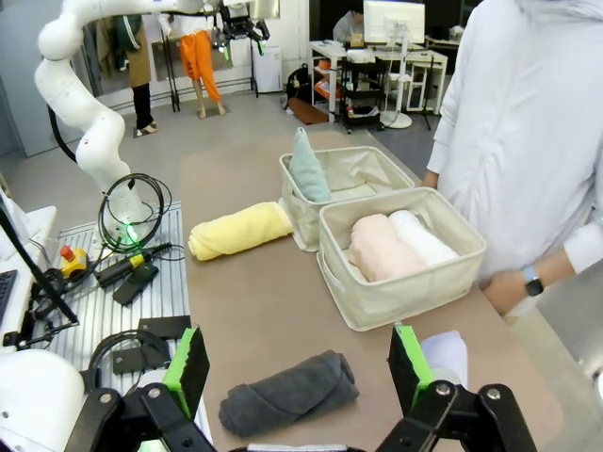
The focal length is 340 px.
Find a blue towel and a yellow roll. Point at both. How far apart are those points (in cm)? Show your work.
Blue towel: at (306, 171), depth ≈ 78.1 cm
Yellow roll: at (236, 233), depth ≈ 73.2 cm
Gap in the image plane ≈ 20.9 cm
Depth gap = 78.1 - 73.2 = 4.9 cm
Total distance = √(gap in the image plane² + depth gap²) = √(20.9² + 4.9²) = 21.5 cm
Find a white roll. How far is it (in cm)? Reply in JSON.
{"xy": [434, 251], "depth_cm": 64.7}
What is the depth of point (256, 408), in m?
0.437
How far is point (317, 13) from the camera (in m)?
3.860
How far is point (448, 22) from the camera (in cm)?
366.1
